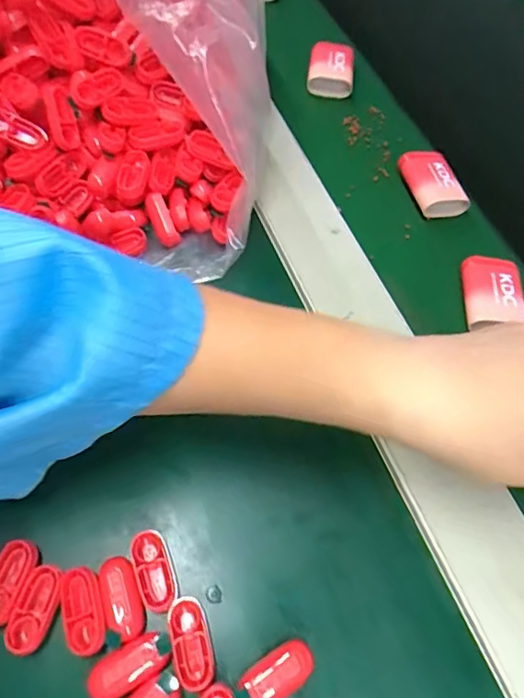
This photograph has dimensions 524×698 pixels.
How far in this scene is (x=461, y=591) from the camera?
0.778 ft

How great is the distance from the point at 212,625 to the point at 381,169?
31.1cm

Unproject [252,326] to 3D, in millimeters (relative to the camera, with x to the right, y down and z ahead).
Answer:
(-4, -9, 198)

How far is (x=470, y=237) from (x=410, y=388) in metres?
0.202

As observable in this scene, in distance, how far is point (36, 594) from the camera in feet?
0.727

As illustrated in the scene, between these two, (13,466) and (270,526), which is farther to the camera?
(270,526)

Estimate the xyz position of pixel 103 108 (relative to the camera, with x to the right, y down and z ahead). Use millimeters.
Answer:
(-93, -141, 302)

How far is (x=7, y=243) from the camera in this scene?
15.8 cm

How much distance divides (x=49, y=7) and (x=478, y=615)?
0.396m

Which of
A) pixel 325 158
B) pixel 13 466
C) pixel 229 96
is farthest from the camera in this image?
pixel 325 158

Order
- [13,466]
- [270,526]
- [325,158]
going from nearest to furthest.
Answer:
[13,466], [270,526], [325,158]

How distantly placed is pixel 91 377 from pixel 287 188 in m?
0.208

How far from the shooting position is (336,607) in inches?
9.22

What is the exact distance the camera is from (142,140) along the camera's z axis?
0.316 meters

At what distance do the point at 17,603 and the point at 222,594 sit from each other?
0.287 feet

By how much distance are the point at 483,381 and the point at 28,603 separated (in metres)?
0.209

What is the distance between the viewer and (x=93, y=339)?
17.0cm

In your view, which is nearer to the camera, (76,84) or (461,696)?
(461,696)

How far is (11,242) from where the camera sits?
6.24 inches

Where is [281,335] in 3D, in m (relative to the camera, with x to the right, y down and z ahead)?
(0.008, -0.005, 0.197)

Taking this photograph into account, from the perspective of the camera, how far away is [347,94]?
1.347 ft

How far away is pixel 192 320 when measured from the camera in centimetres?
18.9

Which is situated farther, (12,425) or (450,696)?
(450,696)
